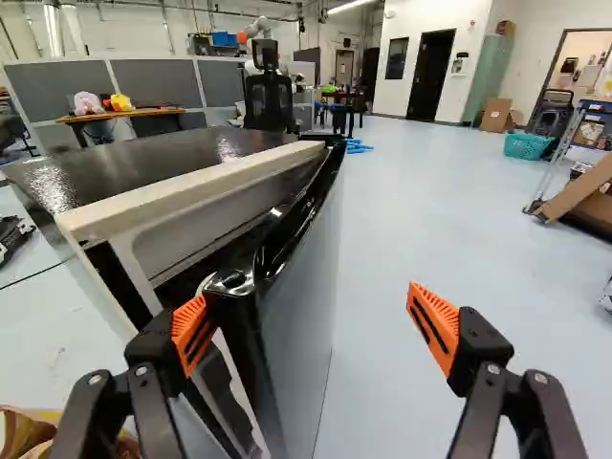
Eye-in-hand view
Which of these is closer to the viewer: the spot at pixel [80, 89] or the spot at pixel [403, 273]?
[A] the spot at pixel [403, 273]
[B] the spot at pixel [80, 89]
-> [A]
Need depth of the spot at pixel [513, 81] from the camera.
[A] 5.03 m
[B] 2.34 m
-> [A]
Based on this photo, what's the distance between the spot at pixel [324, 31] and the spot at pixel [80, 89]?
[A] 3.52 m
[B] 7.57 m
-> [B]
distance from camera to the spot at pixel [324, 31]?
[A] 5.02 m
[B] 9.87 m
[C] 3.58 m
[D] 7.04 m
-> [D]
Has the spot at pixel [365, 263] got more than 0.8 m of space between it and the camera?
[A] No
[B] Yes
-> [B]
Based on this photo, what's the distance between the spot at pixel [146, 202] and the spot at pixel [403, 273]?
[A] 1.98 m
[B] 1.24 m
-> [B]
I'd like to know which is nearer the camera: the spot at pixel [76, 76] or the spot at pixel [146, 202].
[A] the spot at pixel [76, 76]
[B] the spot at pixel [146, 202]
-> [B]
